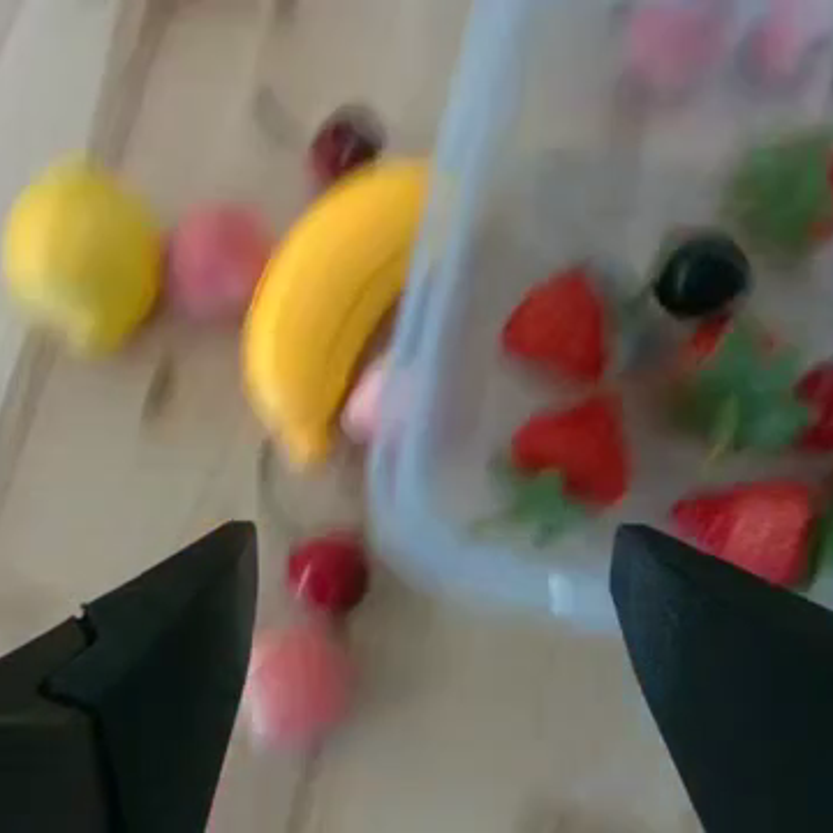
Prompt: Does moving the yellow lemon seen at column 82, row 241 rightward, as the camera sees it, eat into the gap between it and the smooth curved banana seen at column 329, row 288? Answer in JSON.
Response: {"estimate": "yes"}

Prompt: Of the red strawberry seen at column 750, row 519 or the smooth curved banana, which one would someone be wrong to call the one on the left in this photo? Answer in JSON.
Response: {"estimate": "the red strawberry"}

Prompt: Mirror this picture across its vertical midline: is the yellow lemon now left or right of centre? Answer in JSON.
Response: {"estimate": "right"}

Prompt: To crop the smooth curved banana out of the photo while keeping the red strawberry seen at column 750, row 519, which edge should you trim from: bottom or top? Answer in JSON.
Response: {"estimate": "top"}

